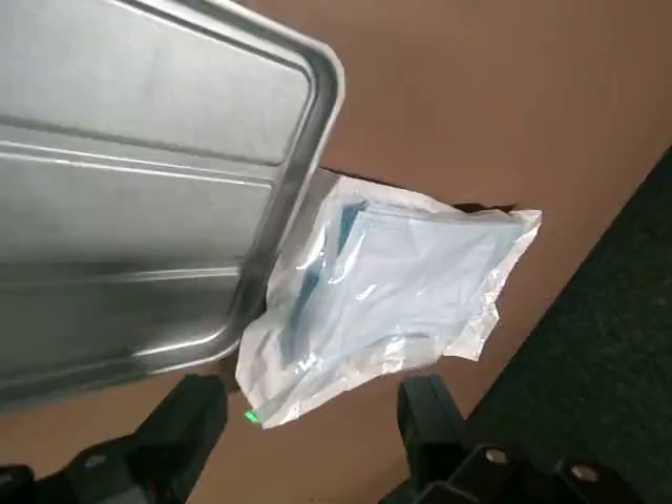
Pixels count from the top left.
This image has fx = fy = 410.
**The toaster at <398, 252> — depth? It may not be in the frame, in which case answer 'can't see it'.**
can't see it

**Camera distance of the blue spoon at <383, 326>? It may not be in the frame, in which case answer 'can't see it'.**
can't see it

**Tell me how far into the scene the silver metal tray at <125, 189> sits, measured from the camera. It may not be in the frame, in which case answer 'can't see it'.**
0.125 m

